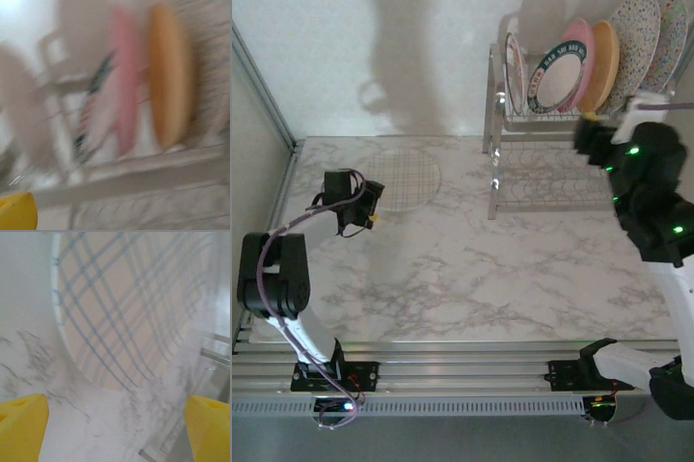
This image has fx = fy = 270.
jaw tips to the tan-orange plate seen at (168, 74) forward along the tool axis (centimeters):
19
